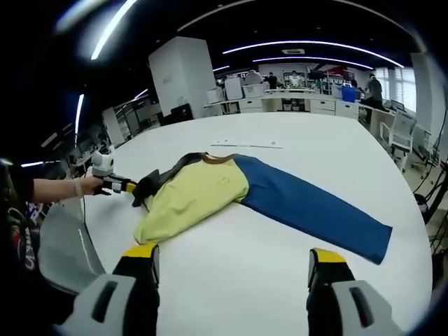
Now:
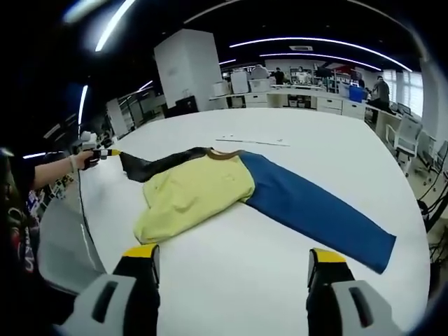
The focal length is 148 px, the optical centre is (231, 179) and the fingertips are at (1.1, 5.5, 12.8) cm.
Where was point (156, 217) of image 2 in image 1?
[155, 220]
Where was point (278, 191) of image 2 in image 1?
[272, 191]
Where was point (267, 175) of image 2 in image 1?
[261, 176]
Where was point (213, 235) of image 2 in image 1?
[210, 234]
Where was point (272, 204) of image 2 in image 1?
[267, 203]
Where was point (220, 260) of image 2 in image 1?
[218, 257]
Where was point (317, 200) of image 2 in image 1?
[311, 197]
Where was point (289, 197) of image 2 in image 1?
[283, 196]
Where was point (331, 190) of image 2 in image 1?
[324, 187]
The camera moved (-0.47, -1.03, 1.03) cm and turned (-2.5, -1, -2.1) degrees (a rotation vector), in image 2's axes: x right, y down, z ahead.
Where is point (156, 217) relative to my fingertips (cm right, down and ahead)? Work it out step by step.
Same point in image 1: (155, 220)
Lens distortion: too large to triangulate
Depth ≈ 23.7 cm
Right of the camera ≈ -13.5 cm
Down from the camera ≈ 6.9 cm
Offset = (right, down, depth) − fingertips = (-13.5, 6.9, 23.7) − (1.1, 5.5, 12.8) = (-14.6, 1.4, 10.9) cm
Would closing now pinch that exact spot? no
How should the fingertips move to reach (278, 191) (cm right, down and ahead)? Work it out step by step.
Same point in image 1: (272, 191)
Lens distortion: small
Corrected for the turn = (272, 191) rotated by (2.5, 1, 2.1) degrees = (274, 186)
Disparity in y = 186 − 191 = -5 px, too small to triangulate
Depth ≈ 28.3 cm
Right of the camera ≈ 9.3 cm
Down from the camera ≈ 2.4 cm
Offset = (right, down, depth) − fingertips = (9.3, 2.4, 28.3) − (1.1, 5.5, 12.8) = (8.2, -3.1, 15.5) cm
Would closing now pinch that exact spot? no
